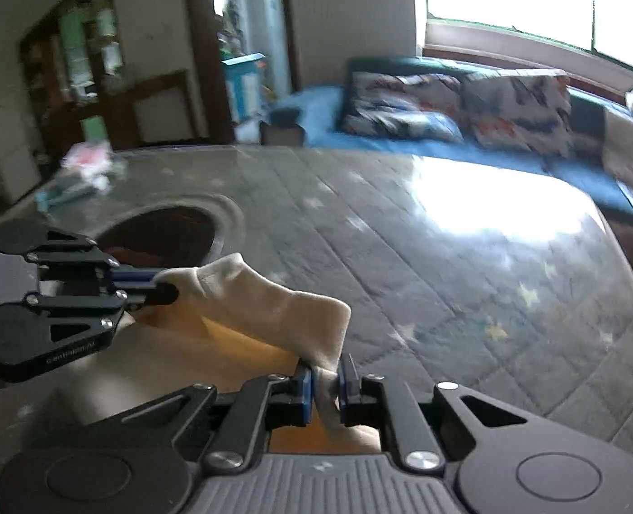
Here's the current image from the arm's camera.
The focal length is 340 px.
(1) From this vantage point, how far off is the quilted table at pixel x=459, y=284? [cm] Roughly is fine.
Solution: 29 centimeters.
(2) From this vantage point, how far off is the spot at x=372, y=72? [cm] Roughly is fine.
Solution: 179 centimeters.
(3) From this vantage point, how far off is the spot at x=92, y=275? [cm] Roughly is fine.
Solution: 21 centimeters.
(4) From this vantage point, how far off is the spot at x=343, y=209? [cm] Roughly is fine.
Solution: 41 centimeters.
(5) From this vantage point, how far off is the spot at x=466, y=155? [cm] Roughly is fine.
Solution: 141 centimeters.
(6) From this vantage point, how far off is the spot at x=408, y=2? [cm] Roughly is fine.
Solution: 154 centimeters.
